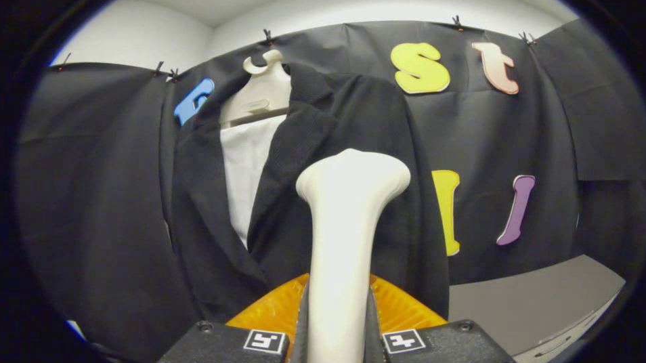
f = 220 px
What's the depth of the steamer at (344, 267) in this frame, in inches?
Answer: About 4.2 inches.
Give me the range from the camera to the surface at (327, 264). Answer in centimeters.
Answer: About 10.9 centimeters from the camera.
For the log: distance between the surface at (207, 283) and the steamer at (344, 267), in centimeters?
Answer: Around 26.7 centimeters.
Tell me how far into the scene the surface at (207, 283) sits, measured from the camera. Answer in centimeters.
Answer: Depth: 25.6 centimeters.
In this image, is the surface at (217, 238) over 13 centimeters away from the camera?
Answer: yep
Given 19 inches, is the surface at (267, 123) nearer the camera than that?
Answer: yep
